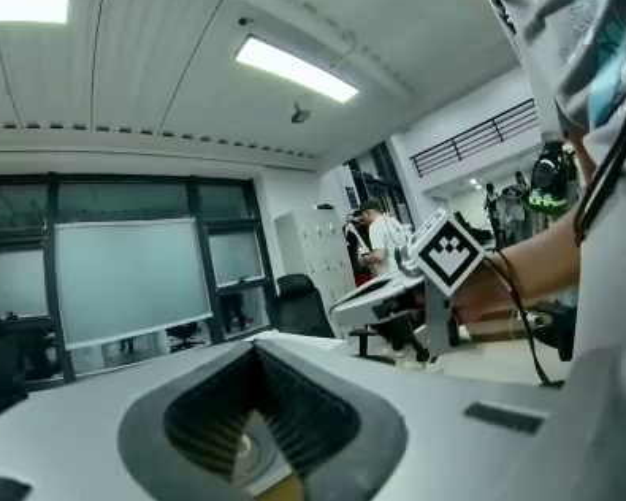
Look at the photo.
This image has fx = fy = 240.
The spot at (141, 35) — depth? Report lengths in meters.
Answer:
1.023 m
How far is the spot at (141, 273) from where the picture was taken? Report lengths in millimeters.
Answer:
2239 mm
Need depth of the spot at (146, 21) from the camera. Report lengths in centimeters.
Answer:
93.7 cm
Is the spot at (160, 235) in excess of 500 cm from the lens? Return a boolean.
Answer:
False
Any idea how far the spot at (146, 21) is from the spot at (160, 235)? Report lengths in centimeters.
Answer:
224.4 cm
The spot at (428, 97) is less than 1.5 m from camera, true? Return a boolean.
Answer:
False
